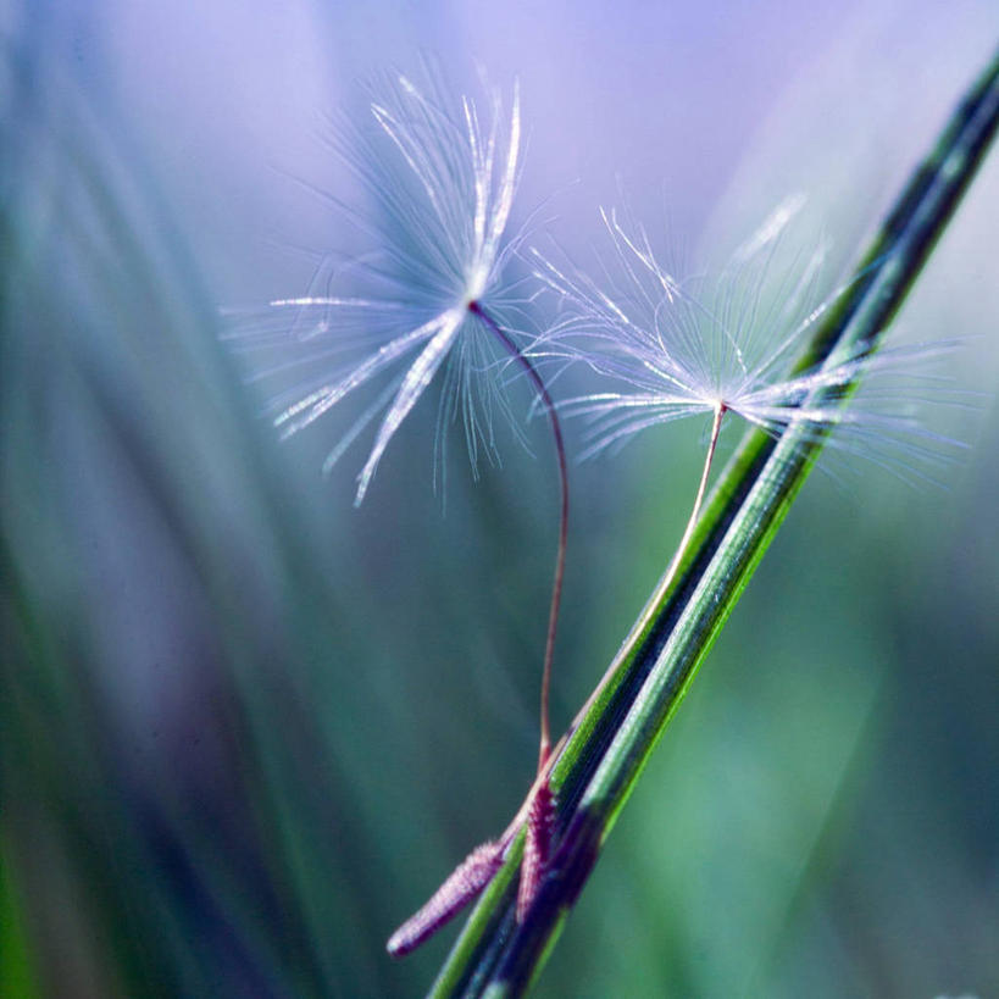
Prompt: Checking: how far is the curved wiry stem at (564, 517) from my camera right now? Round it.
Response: Looks like 2 cm.

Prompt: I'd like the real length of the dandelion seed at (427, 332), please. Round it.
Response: Approximately 2 cm.

